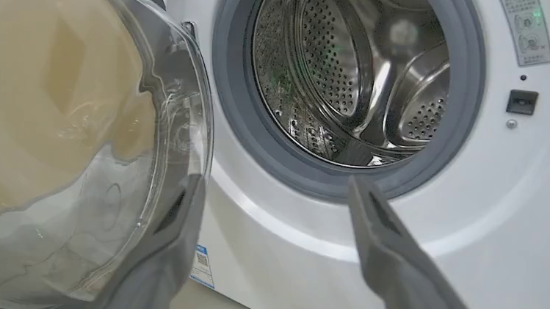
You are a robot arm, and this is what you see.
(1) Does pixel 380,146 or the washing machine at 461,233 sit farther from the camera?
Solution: Pixel 380,146
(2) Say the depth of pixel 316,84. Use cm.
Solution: 86.3 cm
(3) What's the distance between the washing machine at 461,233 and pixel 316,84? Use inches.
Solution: 21.2 in
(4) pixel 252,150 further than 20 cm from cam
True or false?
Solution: True
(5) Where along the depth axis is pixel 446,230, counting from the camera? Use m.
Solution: 0.414 m
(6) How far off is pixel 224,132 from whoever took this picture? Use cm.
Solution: 54.6 cm
